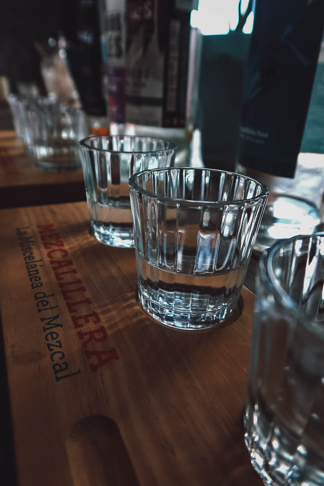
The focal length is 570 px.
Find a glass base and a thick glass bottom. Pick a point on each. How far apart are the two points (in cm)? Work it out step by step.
Glass base: at (188, 315), depth ≈ 25.2 cm
Thick glass bottom: at (184, 309), depth ≈ 25.3 cm
Difference in the image plane ≈ 0.3 cm
Depth difference = 25.3 - 25.2 = 0.1 cm
Distance = √(difference in the image plane² + depth difference²) = √(0.3² + 0.1²) = 0.3 cm
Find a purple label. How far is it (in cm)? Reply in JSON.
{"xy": [116, 94], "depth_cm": 49.7}
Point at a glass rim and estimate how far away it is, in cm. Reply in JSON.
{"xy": [198, 201], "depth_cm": 22.8}
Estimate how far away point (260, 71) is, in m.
0.302
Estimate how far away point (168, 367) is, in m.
0.229
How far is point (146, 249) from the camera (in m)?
0.256
